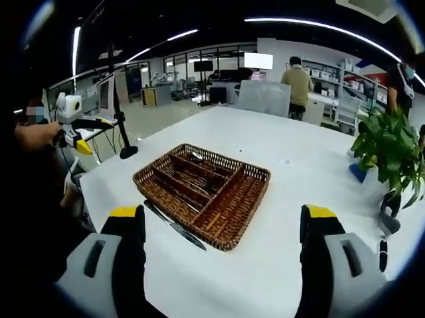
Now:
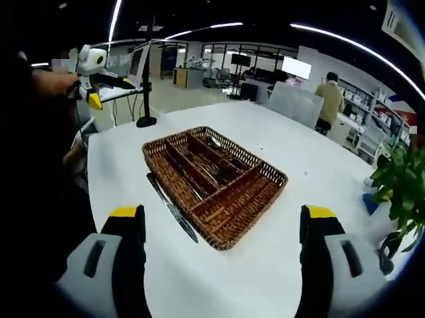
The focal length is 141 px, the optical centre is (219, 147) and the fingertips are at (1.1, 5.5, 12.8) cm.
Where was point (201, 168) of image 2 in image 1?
[190, 184]
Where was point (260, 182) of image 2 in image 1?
[246, 182]
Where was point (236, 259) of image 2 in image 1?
[240, 256]
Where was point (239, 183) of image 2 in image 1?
[227, 189]
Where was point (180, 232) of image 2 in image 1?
[188, 244]
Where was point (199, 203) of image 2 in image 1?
[197, 215]
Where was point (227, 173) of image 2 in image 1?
[214, 183]
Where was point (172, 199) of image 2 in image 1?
[173, 218]
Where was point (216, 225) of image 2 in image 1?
[217, 230]
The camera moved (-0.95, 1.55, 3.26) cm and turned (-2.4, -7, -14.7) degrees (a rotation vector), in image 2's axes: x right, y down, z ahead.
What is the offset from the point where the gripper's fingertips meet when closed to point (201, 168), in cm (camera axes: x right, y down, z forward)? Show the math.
Match in image 1: (190, 184)
Lens distortion: small
Without the rotation = (190, 184) rotated by (2.4, 7, 14.7) degrees = (200, 171)
Disparity in y = 171 - 168 = 3 px, too small to triangulate
Estimated depth ≈ 39.0 cm
Right of the camera = (x - centre x) * depth / focal length = (201 - 219) * 39.0 / 141 = -5.0 cm
Down from the camera = (y - centre y) * depth / focal length = (168 - 147) * 39.0 / 141 = 5.8 cm
From the fingertips = (right, down, depth) - fingertips = (-5.0, 5.8, 39.0) - (1.1, 5.5, 12.8) = (-6.1, 0.3, 26.2) cm
Between the fingers? no
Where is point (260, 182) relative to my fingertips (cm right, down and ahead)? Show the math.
Match in image 1: (246, 182)
Lens distortion: small
Without the rotation = (246, 182) rotated by (2.4, 7, 14.7) degrees = (254, 185)
Disparity in x = 254 - 260 = -6 px, too small to triangulate
Estimated depth ≈ 37.1 cm
Right of the camera ≈ 11.4 cm
Down from the camera ≈ 9.6 cm
From the fingertips = (right, down, depth) - fingertips = (11.4, 9.6, 37.1) - (1.1, 5.5, 12.8) = (10.3, 4.1, 24.3) cm
Between the fingers? no
